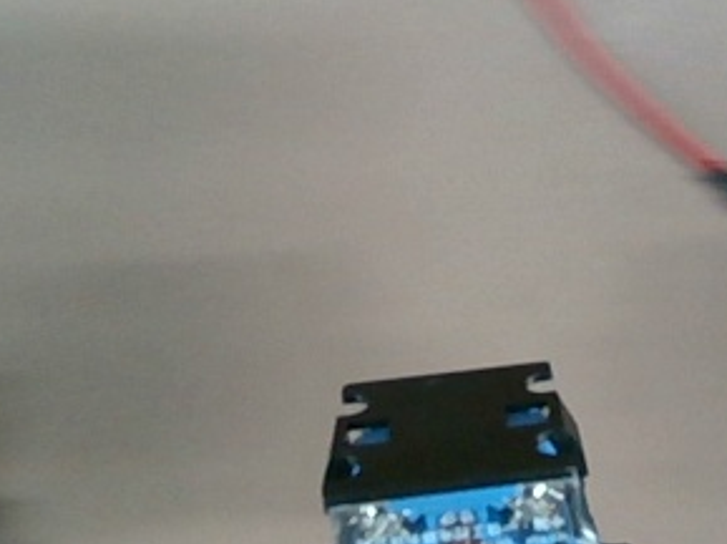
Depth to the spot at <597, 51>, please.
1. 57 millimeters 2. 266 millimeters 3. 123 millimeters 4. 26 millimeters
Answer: 2. 266 millimeters
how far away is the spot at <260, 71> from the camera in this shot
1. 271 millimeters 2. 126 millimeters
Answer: 1. 271 millimeters
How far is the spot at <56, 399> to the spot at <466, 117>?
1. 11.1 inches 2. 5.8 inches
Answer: 2. 5.8 inches
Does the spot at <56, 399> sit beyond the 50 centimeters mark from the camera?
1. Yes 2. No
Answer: 2. No
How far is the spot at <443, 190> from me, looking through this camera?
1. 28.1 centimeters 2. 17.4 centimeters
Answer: 1. 28.1 centimeters
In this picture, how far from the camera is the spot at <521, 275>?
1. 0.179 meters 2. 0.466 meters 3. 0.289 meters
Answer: 3. 0.289 meters
